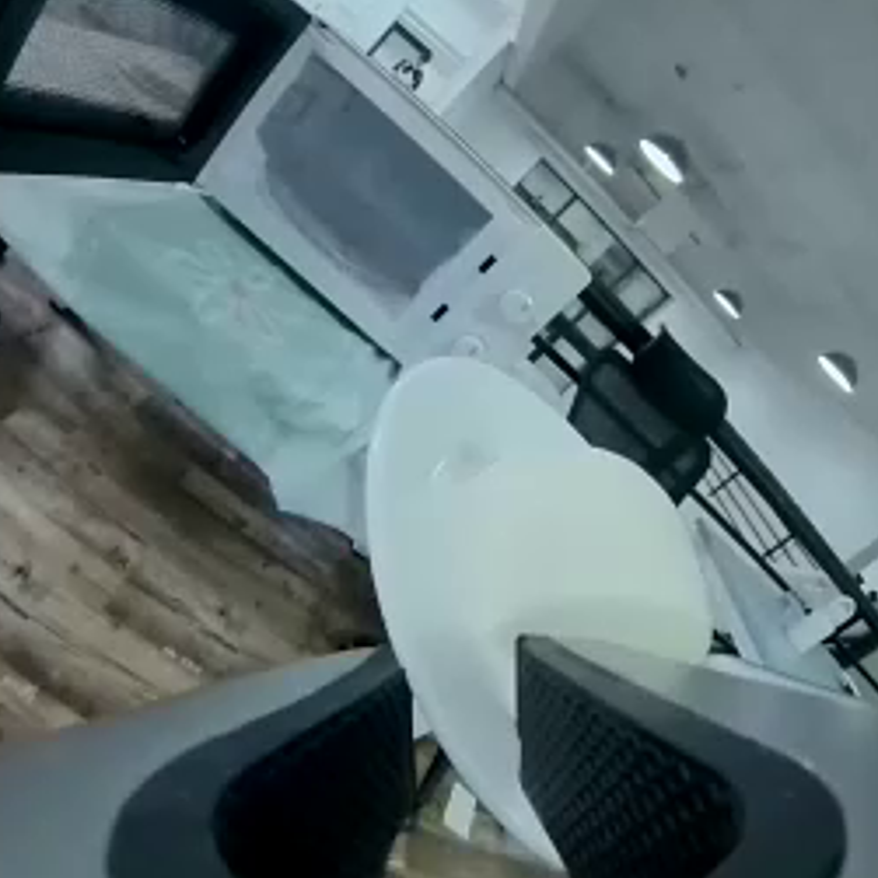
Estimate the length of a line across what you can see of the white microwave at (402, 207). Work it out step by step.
Actual size ≈ 23.7 cm
Edge pixels: (325, 296), (461, 141)
Size in pixels = sqrt((461 - 325)^2 + (296 - 141)^2) = 206 px
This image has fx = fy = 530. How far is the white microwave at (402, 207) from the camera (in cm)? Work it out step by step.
Depth = focal length * actual size / size in pixels = 530 * 23.7 / 206 = 61.0 cm
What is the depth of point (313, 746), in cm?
7.4
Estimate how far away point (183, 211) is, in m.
0.529
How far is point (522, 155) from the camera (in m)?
5.976
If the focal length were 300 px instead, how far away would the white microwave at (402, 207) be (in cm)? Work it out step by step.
Depth = focal length * actual size / size in pixels = 300 * 23.7 / 206 = 34.5 cm
